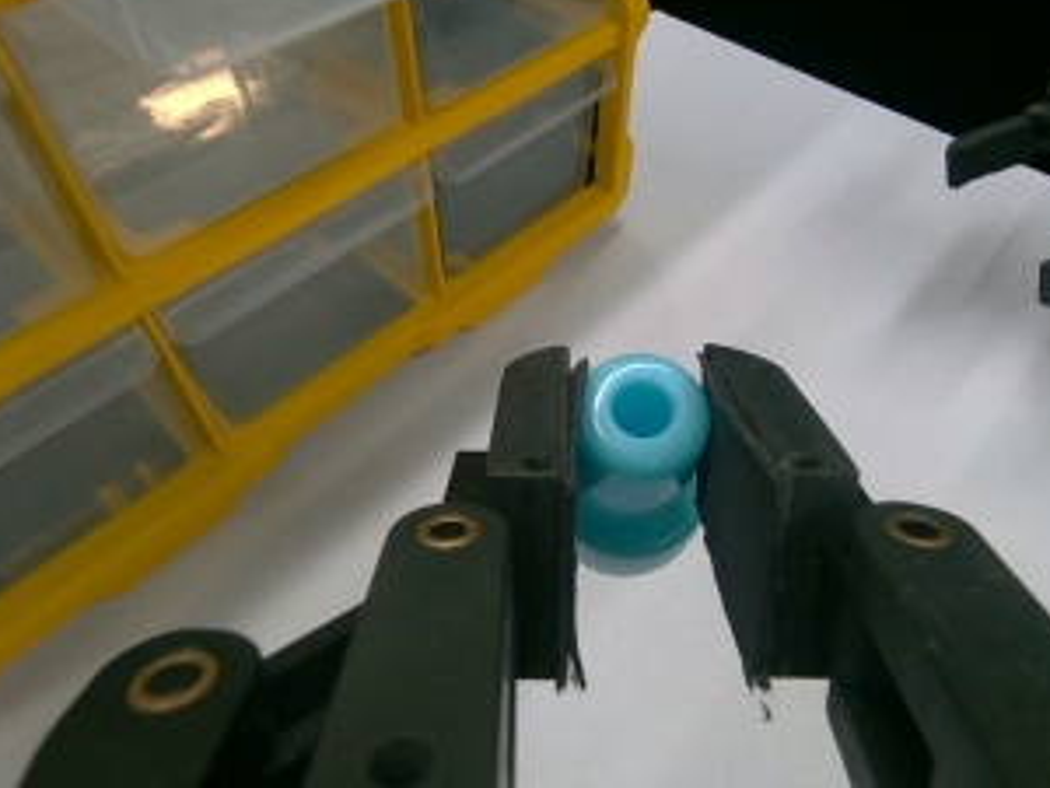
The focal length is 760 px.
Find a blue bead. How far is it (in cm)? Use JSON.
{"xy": [638, 457], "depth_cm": 8.9}
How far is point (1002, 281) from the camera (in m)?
0.421
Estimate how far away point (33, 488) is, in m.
0.254
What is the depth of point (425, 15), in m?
0.272
